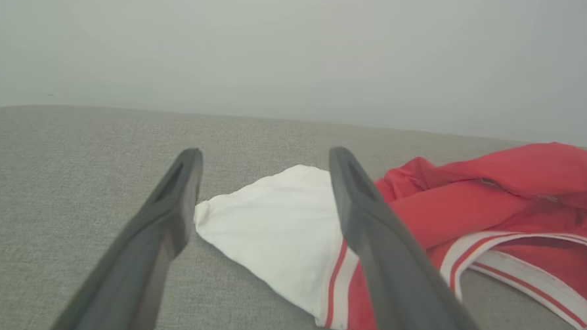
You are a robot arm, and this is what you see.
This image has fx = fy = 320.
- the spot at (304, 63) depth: 57.2 cm.
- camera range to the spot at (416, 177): 31.4 cm.
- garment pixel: (272, 231)
